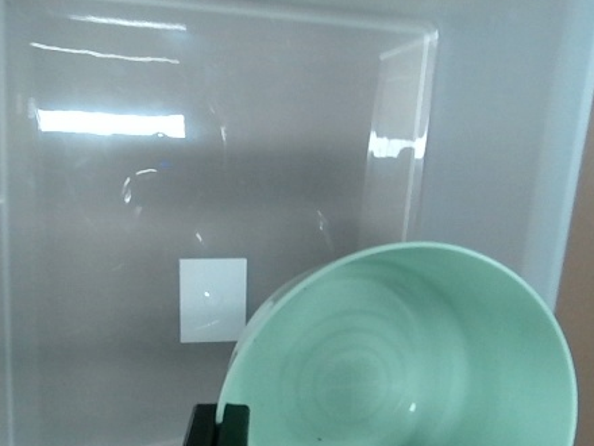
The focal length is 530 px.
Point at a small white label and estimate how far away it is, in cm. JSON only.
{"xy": [213, 300], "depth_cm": 27.7}
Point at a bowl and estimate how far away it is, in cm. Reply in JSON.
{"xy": [409, 384], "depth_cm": 21.1}
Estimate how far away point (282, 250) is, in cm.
27.7
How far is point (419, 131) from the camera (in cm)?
27.7
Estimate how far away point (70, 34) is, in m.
0.244
